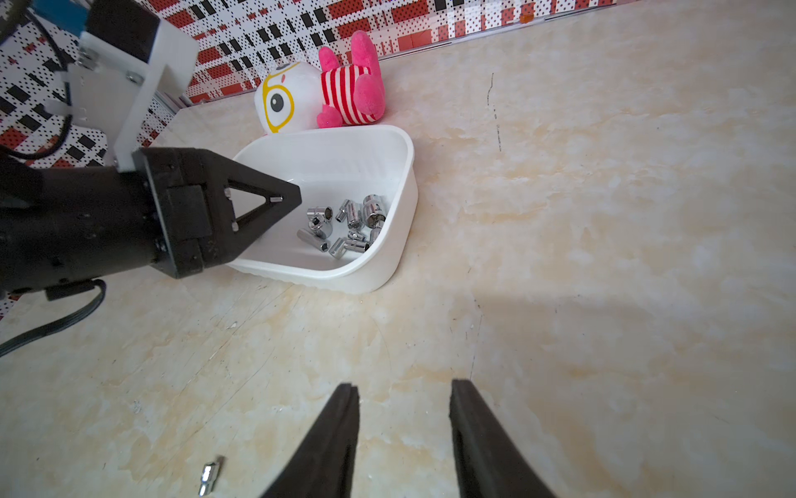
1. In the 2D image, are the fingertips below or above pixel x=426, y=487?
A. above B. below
A
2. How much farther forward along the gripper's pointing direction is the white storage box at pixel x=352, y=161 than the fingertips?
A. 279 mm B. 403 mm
A
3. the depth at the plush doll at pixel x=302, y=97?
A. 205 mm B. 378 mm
B
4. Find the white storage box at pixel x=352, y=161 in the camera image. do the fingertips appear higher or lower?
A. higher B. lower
B
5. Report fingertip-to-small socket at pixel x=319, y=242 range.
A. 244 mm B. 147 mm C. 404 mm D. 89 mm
A
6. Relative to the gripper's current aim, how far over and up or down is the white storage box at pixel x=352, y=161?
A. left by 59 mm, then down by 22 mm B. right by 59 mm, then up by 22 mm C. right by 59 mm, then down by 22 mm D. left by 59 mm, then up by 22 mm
D
